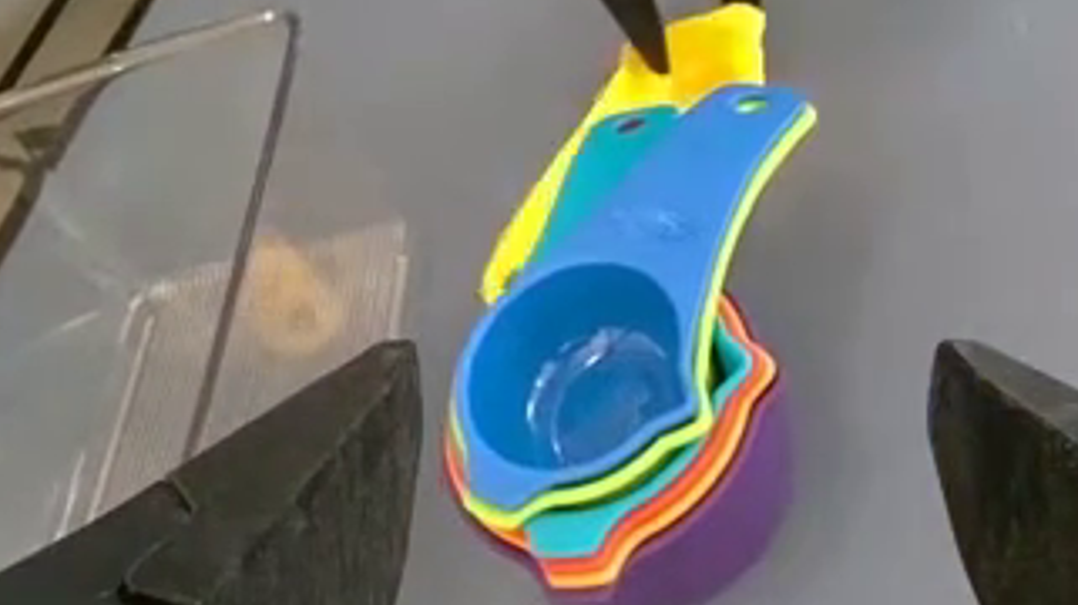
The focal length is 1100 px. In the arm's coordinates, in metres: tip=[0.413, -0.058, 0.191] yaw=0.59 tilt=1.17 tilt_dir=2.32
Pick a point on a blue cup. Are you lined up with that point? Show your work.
Blue cup: pixel (579, 364)
Going straight down, the gripper lands: below the image
Error right in the image ≈ -0.060 m
Error up in the image ≈ 0.106 m
Image right, in the arm's axes = (cos(yaw), sin(yaw)) = (cos(0.59), sin(0.59)) = (0.831, 0.556)
Image up, in the arm's axes = (-sin(yaw), cos(yaw)) = (-0.556, 0.831)
Move = error right · image right + error up · image up = -0.060 · (0.831, 0.556) + 0.106 · (-0.556, 0.831) = (-0.109, 0.055) m
Goal = tip + move = (0.413, -0.058) + (-0.109, 0.055) = (0.304, -0.003) m
Distance to move = √((-0.109)² + 0.055²) = 0.122 m
Lined up (within 0.02 m)? 0.122 ≥ 0.02, so no
